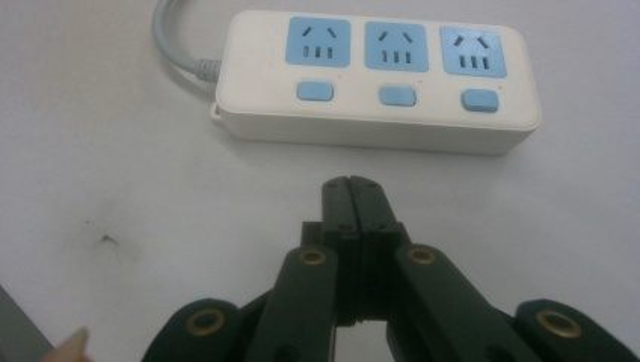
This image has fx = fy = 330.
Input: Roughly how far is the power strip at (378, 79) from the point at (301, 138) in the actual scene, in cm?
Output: Best guess: 5.1 centimeters.
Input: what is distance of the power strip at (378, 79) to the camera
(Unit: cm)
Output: Looks like 16.9 centimeters.
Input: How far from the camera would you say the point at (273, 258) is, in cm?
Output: The camera is 16.4 centimeters from the point at (273, 258).
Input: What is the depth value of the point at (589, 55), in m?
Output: 0.220 meters, roughly.
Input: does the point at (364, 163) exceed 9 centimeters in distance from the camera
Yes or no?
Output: yes
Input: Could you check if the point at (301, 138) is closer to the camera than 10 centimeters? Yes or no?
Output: no
